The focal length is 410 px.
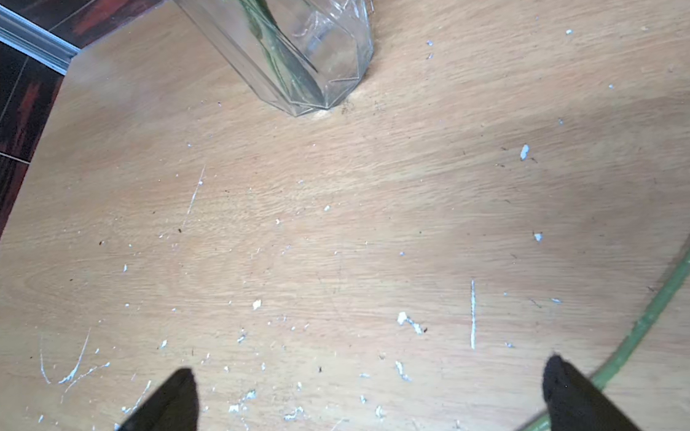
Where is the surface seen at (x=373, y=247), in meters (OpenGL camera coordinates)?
(0.019, -0.017, -0.269)

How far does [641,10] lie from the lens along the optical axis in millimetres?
207

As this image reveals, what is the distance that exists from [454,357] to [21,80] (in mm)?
863

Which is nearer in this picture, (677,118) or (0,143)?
(677,118)

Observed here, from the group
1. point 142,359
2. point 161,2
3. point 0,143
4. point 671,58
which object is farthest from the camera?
point 0,143

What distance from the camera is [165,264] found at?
395 millimetres

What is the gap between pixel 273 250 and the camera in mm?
320

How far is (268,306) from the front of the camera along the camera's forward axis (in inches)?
12.14

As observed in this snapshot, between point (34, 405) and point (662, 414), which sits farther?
point (34, 405)

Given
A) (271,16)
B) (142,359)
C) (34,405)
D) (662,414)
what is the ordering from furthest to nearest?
(34,405)
(142,359)
(271,16)
(662,414)

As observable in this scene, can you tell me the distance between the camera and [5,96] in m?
0.72

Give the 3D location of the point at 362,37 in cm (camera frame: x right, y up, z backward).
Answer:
(1.4, 12.7, -29.9)

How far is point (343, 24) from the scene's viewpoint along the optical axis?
0.943 ft

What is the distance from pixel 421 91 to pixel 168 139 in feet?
1.01

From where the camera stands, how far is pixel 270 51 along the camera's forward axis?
27.2 centimetres

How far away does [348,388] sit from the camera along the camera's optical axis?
255 millimetres

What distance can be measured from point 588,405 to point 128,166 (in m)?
0.52

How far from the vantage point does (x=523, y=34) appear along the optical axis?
244 mm

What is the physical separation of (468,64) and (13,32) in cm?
81.1

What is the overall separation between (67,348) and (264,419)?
0.28 m

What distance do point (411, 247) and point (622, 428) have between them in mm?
177

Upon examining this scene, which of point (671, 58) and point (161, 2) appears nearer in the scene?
point (671, 58)

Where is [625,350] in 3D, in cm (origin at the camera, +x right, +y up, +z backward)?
(12.0, -5.3, -18.1)
